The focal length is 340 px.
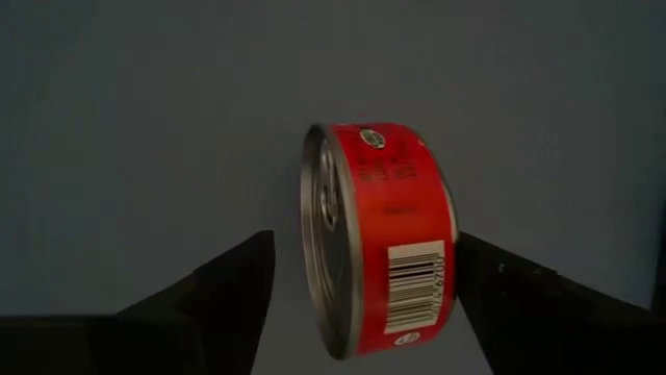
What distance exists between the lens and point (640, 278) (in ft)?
0.70

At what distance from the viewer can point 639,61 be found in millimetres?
211

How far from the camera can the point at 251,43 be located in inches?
6.43

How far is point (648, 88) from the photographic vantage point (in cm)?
21.3

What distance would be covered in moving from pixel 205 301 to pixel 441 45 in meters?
0.18

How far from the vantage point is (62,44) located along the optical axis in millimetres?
147

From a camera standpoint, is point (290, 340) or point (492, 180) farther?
point (492, 180)

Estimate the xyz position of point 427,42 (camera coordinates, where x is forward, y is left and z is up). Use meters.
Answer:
(0.182, -0.050, 0.080)

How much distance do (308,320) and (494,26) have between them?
0.19 meters

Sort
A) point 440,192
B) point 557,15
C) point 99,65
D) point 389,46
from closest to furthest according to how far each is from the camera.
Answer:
point 440,192
point 99,65
point 389,46
point 557,15

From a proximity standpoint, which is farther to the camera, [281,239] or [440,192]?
[281,239]

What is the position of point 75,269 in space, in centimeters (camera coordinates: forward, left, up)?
(14.6, 11.3, -3.4)

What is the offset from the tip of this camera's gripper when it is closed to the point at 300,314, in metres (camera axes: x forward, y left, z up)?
(0.056, 0.027, -0.042)

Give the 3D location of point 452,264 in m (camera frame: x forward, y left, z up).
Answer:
(0.089, -0.031, -0.019)

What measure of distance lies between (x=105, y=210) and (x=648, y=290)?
0.32 m

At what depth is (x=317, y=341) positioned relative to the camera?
0.549 ft

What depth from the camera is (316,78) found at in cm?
17.0

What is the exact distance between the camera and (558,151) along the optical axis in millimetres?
200

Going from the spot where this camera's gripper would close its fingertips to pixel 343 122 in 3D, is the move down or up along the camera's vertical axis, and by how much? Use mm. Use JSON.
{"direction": "up", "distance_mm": 54}

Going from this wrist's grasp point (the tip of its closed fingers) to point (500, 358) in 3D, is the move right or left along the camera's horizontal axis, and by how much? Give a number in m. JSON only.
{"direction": "right", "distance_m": 0.030}

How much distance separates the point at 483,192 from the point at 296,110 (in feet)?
0.37

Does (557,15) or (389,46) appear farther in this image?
(557,15)

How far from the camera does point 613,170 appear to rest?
20.8cm

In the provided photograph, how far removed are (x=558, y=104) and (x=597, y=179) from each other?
5.3cm

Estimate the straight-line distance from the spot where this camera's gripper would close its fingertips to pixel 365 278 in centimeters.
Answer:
2.6

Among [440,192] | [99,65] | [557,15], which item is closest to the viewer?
[440,192]

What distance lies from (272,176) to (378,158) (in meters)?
0.09
